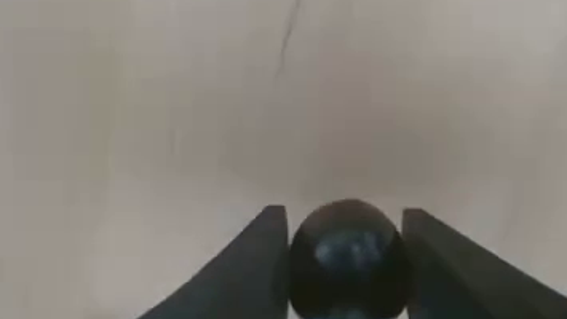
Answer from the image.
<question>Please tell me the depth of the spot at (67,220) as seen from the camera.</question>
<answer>The spot at (67,220) sits about 12.3 centimetres away.</answer>
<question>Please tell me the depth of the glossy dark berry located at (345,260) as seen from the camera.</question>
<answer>The glossy dark berry located at (345,260) sits about 8.8 centimetres away.</answer>
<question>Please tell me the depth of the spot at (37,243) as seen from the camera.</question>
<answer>The spot at (37,243) sits about 12.4 centimetres away.</answer>
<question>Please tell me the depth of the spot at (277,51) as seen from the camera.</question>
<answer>The spot at (277,51) sits about 11.1 centimetres away.</answer>
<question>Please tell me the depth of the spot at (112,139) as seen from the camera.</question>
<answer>The spot at (112,139) sits about 11.7 centimetres away.</answer>
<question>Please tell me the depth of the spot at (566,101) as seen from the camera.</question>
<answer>The spot at (566,101) sits about 11.3 centimetres away.</answer>
